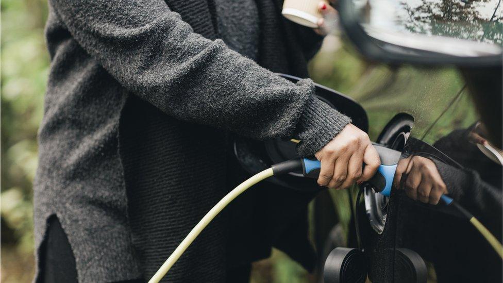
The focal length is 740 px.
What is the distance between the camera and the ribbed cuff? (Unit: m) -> 1.103
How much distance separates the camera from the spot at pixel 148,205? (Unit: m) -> 1.281
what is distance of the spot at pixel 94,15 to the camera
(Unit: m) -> 1.162
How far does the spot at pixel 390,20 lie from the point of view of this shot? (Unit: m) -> 1.002
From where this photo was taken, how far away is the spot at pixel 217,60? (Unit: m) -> 1.119
